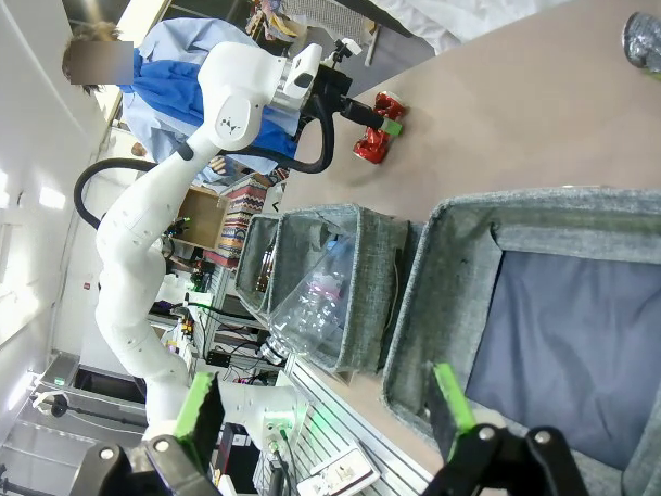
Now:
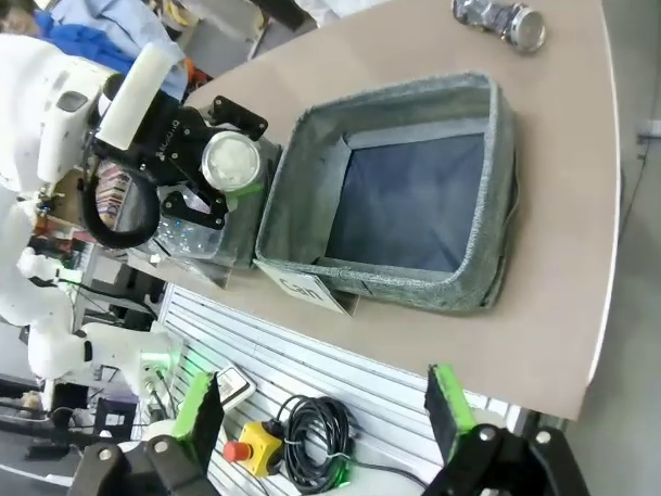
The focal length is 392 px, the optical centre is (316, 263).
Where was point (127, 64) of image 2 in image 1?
hidden
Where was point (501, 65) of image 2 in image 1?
out of view
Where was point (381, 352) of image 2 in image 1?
out of view
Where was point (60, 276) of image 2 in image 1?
[189, 300]
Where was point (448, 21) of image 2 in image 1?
[613, 57]
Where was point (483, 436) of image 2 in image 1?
on the gripper
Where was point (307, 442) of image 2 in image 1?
out of view
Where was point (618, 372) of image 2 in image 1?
out of view
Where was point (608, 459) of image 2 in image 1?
out of view
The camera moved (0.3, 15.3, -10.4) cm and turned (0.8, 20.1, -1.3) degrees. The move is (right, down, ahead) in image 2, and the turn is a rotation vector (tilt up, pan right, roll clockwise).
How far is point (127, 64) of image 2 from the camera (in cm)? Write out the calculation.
Same point in image 1: hidden, so can't triangulate
Estimated depth ≈ 109.2 cm
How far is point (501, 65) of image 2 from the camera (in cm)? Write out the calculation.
Same point in image 1: out of view, so can't triangulate
Estimated depth ≈ 39.6 cm
